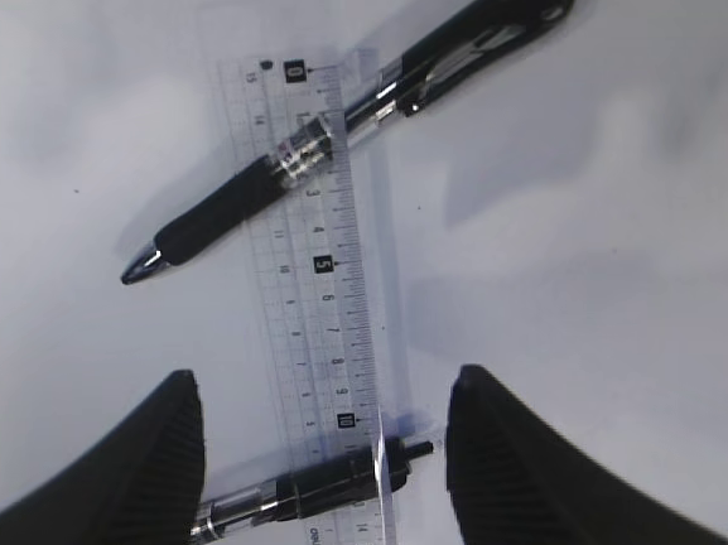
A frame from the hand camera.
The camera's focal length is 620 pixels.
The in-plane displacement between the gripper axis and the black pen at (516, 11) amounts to 0.046 m to the right and 0.065 m up.
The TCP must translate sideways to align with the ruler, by 0.003 m to the left.
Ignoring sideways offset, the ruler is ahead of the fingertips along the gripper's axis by 0.052 m.
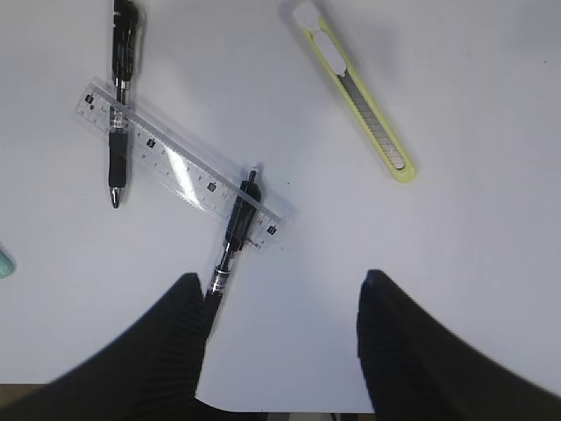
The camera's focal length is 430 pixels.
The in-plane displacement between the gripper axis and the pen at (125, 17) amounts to 0.092 m to the left and 0.061 m up.
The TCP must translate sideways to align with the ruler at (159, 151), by 0.076 m to the left.
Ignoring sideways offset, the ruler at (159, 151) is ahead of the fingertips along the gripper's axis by 0.178 m.
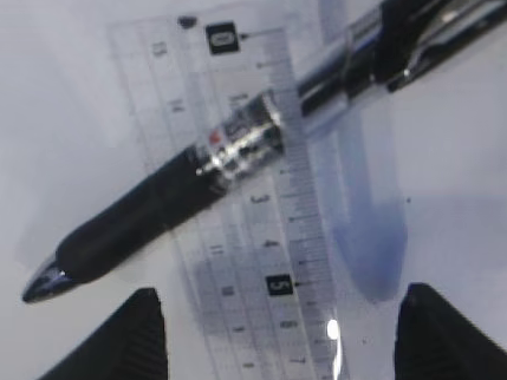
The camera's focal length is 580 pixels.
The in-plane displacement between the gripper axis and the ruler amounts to 0.004 m to the left and 0.011 m up.
